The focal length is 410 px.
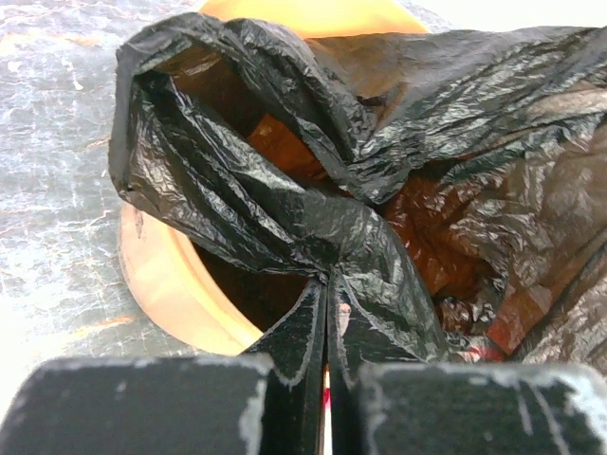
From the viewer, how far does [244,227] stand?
0.470ft

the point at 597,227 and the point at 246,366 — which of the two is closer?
the point at 246,366

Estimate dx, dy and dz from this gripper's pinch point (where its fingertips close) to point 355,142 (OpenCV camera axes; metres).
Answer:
(0.014, -0.055, 0.026)

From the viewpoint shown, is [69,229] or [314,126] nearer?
[314,126]

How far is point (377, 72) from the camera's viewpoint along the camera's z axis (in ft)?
0.74

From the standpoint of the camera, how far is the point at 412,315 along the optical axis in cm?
16.2

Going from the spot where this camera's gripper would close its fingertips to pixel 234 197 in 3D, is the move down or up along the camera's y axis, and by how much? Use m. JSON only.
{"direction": "up", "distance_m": 0.029}

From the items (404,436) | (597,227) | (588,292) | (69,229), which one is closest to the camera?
(404,436)

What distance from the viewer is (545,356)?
199 millimetres

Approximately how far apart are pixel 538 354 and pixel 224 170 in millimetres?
180

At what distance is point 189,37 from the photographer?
0.426 ft

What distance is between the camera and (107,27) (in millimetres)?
416

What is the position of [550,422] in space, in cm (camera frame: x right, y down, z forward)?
(1.8, 1.4, 2.9)

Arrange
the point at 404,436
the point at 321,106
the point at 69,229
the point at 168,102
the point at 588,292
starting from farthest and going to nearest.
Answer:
the point at 69,229 > the point at 588,292 > the point at 321,106 > the point at 168,102 > the point at 404,436

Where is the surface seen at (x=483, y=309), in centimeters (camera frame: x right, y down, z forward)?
(11.1, 5.1, 24.4)

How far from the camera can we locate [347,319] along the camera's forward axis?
3.74 inches

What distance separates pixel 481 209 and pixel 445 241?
33mm

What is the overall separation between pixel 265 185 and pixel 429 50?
0.482ft

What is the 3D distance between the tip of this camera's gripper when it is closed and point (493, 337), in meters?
0.13

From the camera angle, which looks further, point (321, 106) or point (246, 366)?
point (321, 106)

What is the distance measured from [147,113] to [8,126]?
0.992 ft

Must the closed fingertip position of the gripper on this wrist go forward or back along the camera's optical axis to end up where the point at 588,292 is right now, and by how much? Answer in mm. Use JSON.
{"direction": "forward", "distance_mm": 51}

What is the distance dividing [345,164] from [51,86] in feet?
1.09

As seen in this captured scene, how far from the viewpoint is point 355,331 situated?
0.09 meters

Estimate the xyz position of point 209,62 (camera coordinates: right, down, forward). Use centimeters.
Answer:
(-3.1, -5.5, 13.9)

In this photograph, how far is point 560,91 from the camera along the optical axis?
0.21 metres

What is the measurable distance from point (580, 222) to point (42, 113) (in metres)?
0.43
